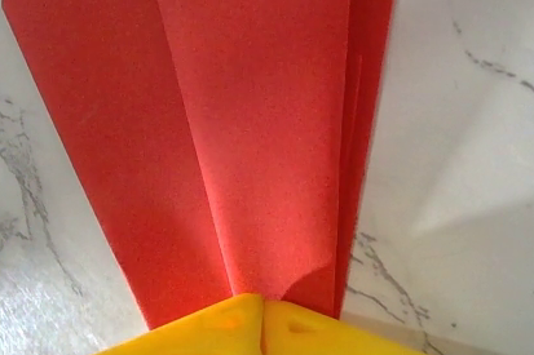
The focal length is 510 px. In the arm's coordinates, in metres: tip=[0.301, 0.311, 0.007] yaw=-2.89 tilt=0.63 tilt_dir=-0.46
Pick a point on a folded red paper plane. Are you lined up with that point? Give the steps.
Folded red paper plane: pixel (238, 47)
Going straight down, the gripper lands at: (270, 322)
Offset right in the image ≈ -0.005 m
Offset up in the image ≈ 0.051 m
Image right, in the arm's axes = (cos(yaw), sin(yaw)) = (cos(-2.89), sin(-2.89)) = (-0.969, -0.249)
Image up, in the arm's axes = (-sin(yaw), cos(yaw)) = (0.249, -0.969)
Move = offset right * image right + offset up * image up = -0.005 * (-0.969, -0.249) + 0.051 * (0.249, -0.969) = (0.018, -0.048) m
Goal = tip + move = (0.301, 0.311) + (0.018, -0.048) = (0.319, 0.263) m
Distance to move = sqrt(0.018^2 + (-0.048)^2) = 0.051 m
Lined up (within 0.02 m)? 0.051 >= 0.02, so no
